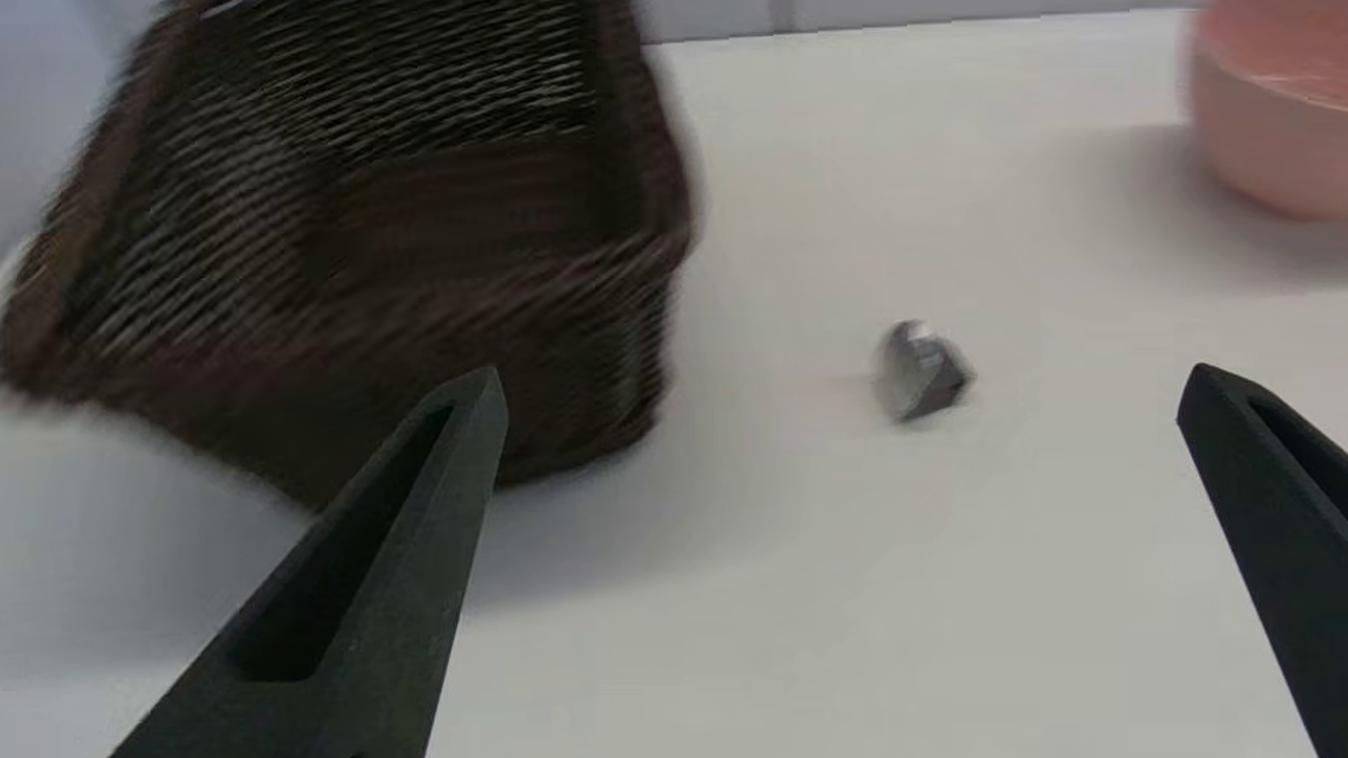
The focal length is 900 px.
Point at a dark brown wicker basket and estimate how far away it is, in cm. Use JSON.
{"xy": [342, 214], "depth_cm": 44.5}
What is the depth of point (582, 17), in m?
0.444
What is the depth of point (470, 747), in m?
0.261
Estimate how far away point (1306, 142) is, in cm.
37.6
